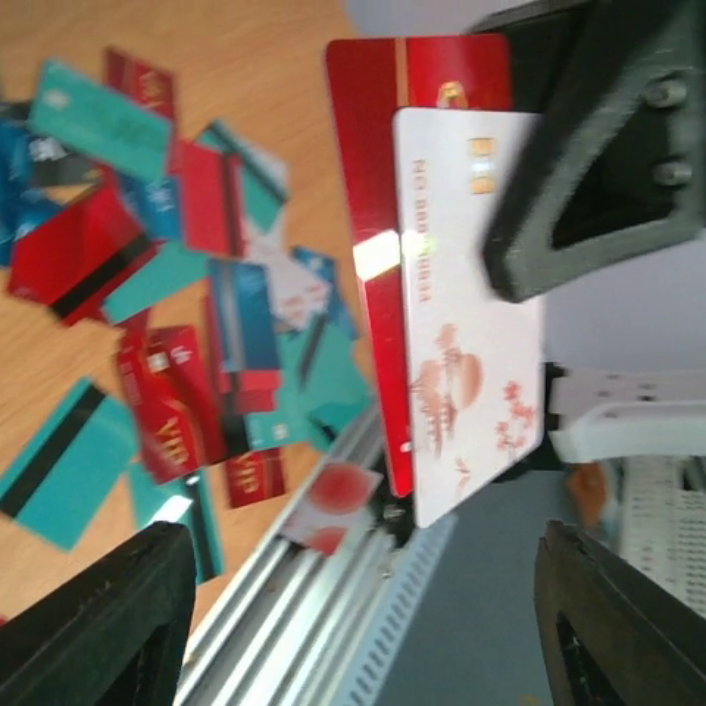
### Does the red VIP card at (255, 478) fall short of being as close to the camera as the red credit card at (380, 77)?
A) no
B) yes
B) yes

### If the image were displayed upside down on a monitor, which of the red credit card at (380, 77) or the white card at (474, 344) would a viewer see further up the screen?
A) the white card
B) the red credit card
A) the white card

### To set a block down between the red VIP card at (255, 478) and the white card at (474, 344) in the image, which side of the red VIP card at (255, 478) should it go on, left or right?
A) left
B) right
B) right

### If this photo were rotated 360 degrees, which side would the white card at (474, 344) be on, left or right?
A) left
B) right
B) right

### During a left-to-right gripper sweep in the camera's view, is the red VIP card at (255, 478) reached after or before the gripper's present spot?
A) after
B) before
B) before

